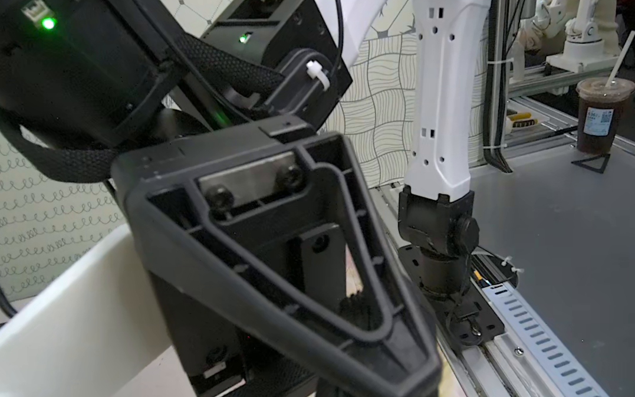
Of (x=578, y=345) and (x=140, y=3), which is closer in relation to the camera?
(x=140, y=3)

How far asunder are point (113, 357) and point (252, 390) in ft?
0.16

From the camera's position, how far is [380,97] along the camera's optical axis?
719 millimetres

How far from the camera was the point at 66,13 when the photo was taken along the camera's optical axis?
6.19 inches

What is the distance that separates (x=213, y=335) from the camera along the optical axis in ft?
0.46

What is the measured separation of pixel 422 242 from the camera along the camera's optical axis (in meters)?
0.45

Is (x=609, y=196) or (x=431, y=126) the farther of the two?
(x=609, y=196)

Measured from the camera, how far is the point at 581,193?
2.092 feet

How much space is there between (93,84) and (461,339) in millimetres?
410

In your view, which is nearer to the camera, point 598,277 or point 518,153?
point 598,277

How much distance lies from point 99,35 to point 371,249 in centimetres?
13.2

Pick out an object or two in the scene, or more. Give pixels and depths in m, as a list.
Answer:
- drink cup [605, 116]: 0.692 m

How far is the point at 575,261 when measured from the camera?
505mm

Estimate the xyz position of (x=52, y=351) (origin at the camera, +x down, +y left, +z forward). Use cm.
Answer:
(4.1, 7.4, 12.2)

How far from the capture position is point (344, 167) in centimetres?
12.0

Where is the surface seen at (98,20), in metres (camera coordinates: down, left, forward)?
(-0.060, 0.078, 0.166)

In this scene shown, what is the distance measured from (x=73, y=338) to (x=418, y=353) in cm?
10.3

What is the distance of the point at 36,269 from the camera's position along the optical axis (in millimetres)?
760
